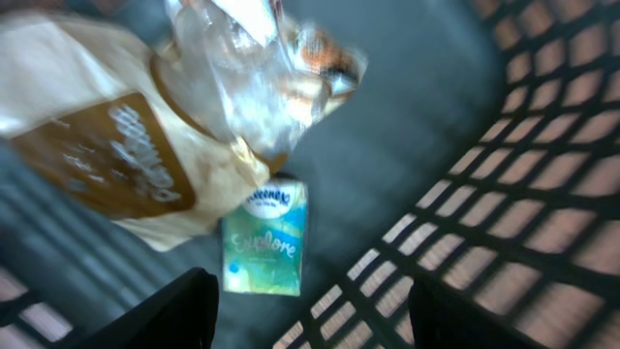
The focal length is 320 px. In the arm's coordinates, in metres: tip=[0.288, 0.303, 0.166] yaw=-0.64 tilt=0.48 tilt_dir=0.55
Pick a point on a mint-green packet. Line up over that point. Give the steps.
Mint-green packet: pixel (263, 228)
Going straight down, the gripper lands at: (276, 222)
Gap right in the picture ≈ -0.008 m
Gap up in the picture ≈ -0.005 m
Picture right, in the arm's axes = (cos(yaw), sin(yaw)) = (cos(-0.64), sin(-0.64)) = (0.802, -0.597)
Picture up, in the arm's axes = (-sin(yaw), cos(yaw)) = (0.597, 0.802)
Move = gap right × picture right + gap up × picture up = -0.008 × (0.802, -0.597) + (-0.005) × (0.597, 0.802) = (-0.009, 0.001) m
Goal = tip + move = (0.288, 0.303) + (-0.009, 0.001) = (0.279, 0.304) m
Distance to move = √((-0.009)² + 0.001²) = 0.009 m
Lined up already (within 0.02 m)? 0.009 < 0.02, so yes
